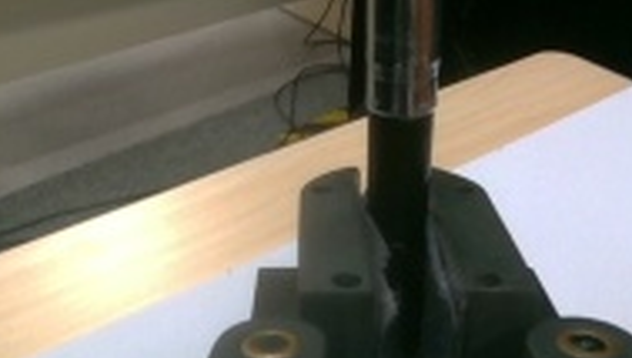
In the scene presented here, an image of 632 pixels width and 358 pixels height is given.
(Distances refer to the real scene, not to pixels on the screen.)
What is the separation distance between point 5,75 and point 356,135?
1087 millimetres

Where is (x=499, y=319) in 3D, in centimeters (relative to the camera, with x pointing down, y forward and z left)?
(1.5, 7.7, -2.0)

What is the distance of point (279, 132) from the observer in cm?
181.8

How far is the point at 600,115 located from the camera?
500 millimetres

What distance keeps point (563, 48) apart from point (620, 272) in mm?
1044

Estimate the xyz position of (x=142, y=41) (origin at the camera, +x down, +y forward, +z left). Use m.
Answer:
(-0.293, 1.557, 0.372)

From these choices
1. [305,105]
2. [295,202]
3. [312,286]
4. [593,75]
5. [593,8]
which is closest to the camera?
[312,286]

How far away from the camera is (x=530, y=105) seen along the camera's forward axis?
55.1 centimetres

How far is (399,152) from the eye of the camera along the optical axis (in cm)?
9.0

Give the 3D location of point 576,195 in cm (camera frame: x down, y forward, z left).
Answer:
(1.0, 41.8, -15.1)

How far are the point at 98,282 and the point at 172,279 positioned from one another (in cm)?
3.7

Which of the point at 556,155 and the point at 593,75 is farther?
the point at 593,75

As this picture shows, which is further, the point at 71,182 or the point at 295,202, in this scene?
the point at 71,182

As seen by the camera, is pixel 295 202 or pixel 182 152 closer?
pixel 295 202

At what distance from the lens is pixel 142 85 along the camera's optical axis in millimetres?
1899

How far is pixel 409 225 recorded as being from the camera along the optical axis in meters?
0.093

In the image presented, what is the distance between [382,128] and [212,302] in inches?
10.08

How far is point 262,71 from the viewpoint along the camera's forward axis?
6.579 feet

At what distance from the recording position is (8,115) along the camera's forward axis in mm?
1736

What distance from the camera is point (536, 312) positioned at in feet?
0.254

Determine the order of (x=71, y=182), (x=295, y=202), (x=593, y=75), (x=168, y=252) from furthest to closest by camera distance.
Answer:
1. (x=71, y=182)
2. (x=593, y=75)
3. (x=295, y=202)
4. (x=168, y=252)

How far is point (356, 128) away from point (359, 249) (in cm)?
42.7
